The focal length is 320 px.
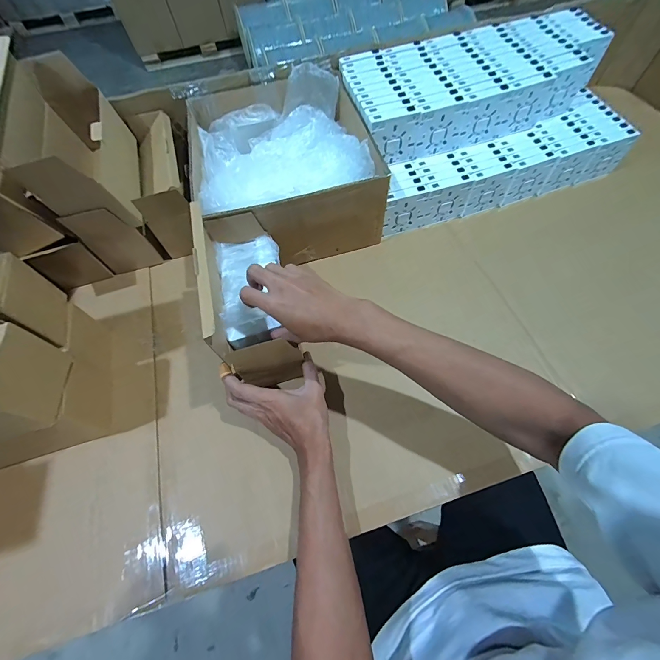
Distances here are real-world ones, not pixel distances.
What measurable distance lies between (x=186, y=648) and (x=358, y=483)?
3.293 ft

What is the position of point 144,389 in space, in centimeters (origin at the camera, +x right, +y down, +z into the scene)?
(-29.7, 9.5, 50.7)

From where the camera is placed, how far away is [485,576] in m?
0.408

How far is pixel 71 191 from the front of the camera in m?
0.452

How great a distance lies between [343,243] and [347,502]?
42.6 centimetres

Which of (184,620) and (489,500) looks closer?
(489,500)

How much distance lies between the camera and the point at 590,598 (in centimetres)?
37.7

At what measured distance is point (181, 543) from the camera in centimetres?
40.3

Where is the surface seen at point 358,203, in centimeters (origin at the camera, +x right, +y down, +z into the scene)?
(4.7, -20.7, 51.8)

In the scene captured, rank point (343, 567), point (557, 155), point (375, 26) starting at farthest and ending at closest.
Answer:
point (375, 26) > point (557, 155) > point (343, 567)

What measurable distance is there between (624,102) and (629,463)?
42.13 inches

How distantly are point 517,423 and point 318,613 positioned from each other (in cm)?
26.7

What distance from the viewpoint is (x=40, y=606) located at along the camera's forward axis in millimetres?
374

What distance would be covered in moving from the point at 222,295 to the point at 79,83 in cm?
43.9

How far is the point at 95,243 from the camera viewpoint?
0.550 metres

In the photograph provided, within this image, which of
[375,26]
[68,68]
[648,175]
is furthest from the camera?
[375,26]

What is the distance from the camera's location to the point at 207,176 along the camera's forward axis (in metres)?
0.575

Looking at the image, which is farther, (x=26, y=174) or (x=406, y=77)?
(x=406, y=77)

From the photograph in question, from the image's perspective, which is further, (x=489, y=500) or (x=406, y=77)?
(x=406, y=77)

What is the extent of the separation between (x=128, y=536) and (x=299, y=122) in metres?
0.746

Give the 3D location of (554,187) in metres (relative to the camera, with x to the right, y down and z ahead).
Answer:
(0.474, -0.301, 0.670)

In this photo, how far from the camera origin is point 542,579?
0.399m

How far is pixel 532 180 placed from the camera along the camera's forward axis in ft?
2.040
